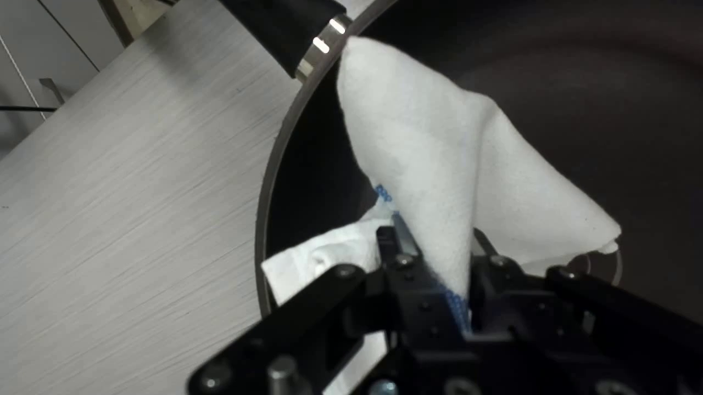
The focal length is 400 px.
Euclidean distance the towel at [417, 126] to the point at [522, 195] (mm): 49
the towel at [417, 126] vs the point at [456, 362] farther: towel at [417, 126]
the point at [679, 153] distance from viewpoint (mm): 196
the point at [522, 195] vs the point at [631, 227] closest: point at [522, 195]
